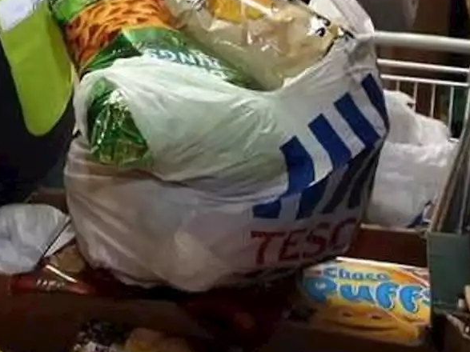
Operator: Tell me how far into the scene the white plastic carrier bag seen at [235, 164] sits, measured from the camera.
A: 1.22 meters B: 2.99 meters C: 1.91 meters
Robot: C
Operator: How far away does the wire shopping trolley sit from the point where this was shot?
A: 2.49 meters B: 1.39 meters C: 7.99 meters D: 4.46 meters
Robot: A
